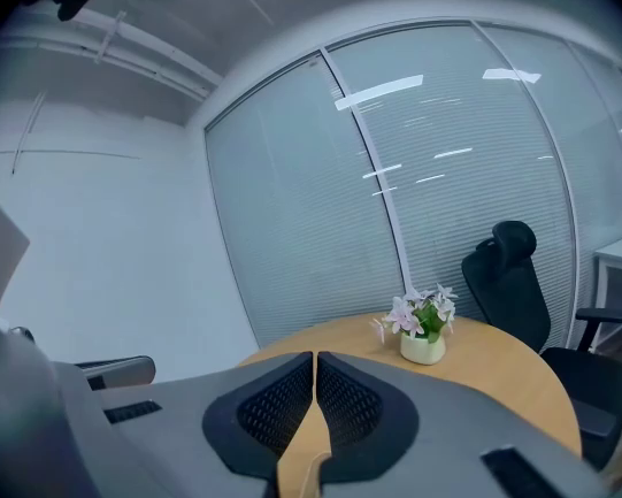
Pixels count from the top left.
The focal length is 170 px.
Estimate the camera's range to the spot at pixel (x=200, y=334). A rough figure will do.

774 mm

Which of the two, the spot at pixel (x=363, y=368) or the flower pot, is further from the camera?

the flower pot

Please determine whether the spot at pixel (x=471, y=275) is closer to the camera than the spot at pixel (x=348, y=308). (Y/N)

Y

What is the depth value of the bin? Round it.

I can't see the bin here.

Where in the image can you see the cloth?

I don't see the cloth anywhere in the frame.

